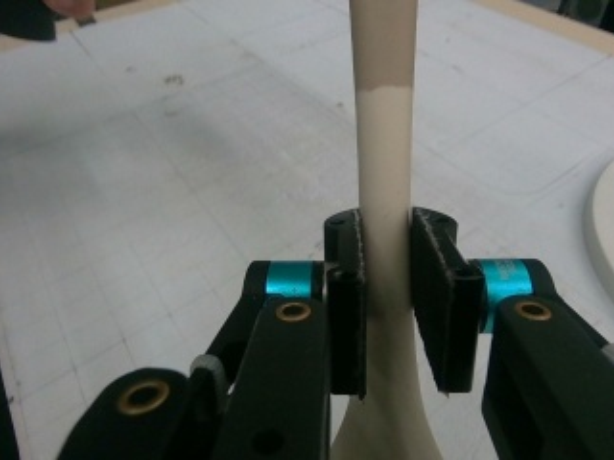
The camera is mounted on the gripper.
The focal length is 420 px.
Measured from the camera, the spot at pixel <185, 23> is 470 mm away.
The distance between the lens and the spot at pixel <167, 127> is 334 mm.
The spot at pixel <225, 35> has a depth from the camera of 442 mm.
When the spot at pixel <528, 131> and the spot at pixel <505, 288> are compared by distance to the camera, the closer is the spot at pixel <505, 288>.
